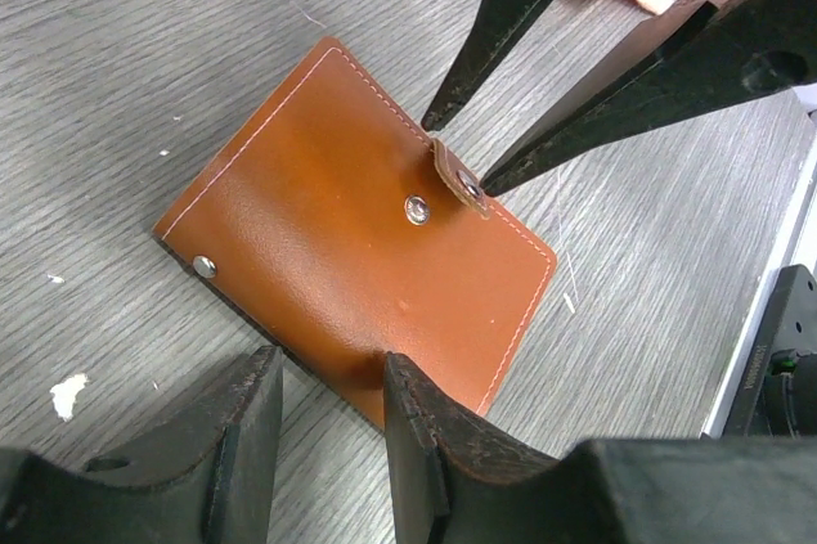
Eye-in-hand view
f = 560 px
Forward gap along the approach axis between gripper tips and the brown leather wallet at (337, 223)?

Something like 3.0 cm.

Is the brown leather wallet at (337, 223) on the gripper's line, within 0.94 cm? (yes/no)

no

